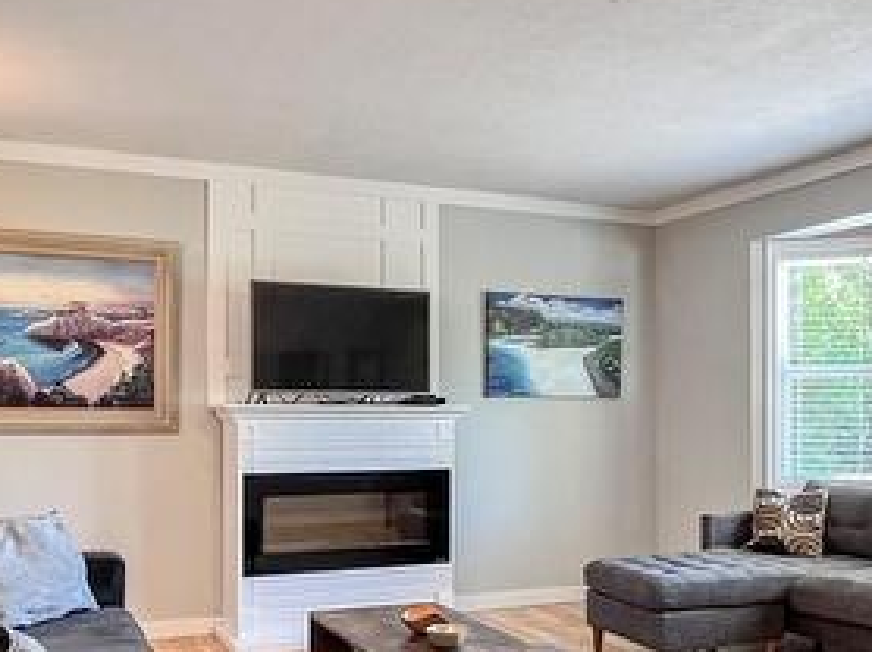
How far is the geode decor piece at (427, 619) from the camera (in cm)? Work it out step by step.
Edge pixels: (401, 620), (448, 620)
Physical size ≈ 15.3 cm
Apparent size = 448 - 401 = 47 px
Focal length ≈ 1000 px
Distance = focal length × physical size / apparent size = 1000 × 15.3 / 47 = 325.5 cm
